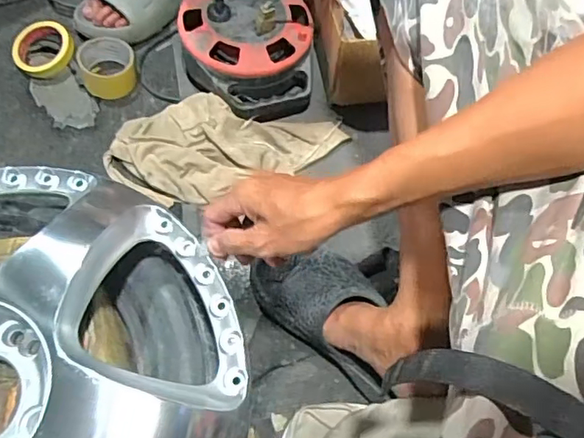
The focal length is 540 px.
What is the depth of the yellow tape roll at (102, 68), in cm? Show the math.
Opposite edges: (106, 36), (106, 100)
Actual size: about 9.9 cm
Size in pixels = 100 - 36 = 64 px
Depth = focal length * actual size / size in pixels = 540 * 9.9 / 64 = 83.5 cm
